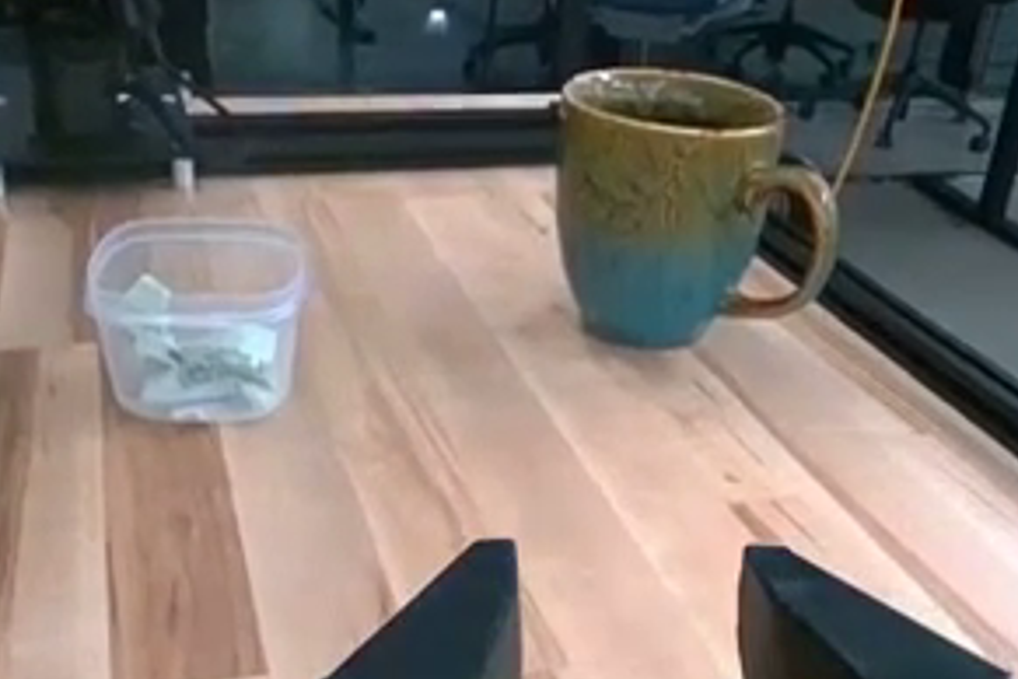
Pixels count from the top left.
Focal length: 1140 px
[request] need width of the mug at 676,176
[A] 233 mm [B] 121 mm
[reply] [B]
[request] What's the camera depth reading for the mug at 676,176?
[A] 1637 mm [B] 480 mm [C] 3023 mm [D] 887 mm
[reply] [B]
